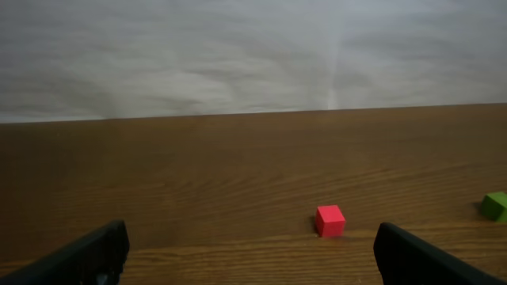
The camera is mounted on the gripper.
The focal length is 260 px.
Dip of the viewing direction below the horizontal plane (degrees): 29°
